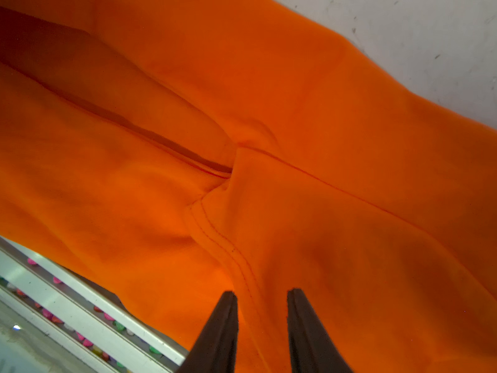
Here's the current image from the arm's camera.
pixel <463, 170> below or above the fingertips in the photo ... Above
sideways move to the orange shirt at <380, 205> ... Right 0.077 metres
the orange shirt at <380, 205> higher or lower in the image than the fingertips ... Higher
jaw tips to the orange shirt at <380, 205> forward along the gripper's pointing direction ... 0.054 metres
